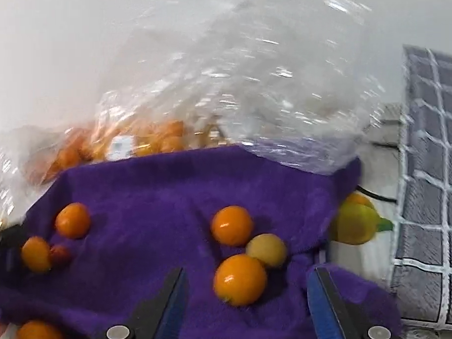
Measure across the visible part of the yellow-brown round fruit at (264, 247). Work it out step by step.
True span ≈ 2.8 cm
Endpoints: (252, 239), (285, 260)
Apparent span = √((285 - 252)² + (260 - 239)²) = 39 px
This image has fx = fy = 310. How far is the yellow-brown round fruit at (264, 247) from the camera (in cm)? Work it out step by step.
Distance = focal length · true span / apparent span = 310 · 2.8 / 39 = 22.3 cm
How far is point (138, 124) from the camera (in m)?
0.42
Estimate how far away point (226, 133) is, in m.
0.35
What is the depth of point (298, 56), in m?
0.29
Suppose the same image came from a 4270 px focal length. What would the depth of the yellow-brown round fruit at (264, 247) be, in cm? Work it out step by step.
Distance = focal length · true span / apparent span = 4270 · 2.8 / 39 = 306.6 cm
